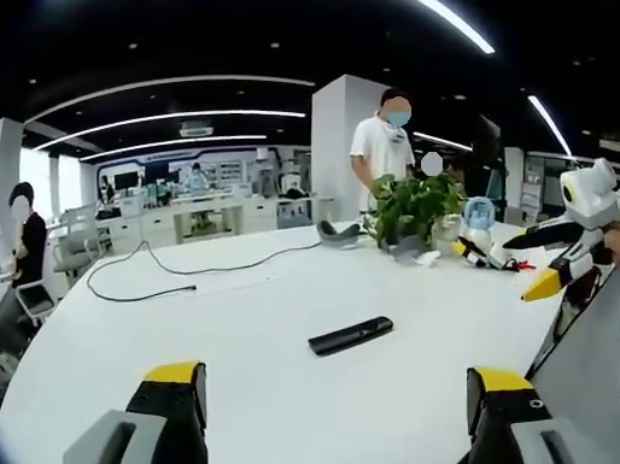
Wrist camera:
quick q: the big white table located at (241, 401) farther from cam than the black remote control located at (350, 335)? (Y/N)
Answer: N
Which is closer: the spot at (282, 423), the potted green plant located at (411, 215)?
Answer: the spot at (282, 423)
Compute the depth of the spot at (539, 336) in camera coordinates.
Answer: 28.8 centimetres
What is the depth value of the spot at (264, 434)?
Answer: 21.3 centimetres
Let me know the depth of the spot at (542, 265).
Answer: 59.7 centimetres
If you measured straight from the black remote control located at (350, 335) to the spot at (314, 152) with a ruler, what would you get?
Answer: 355.9 centimetres
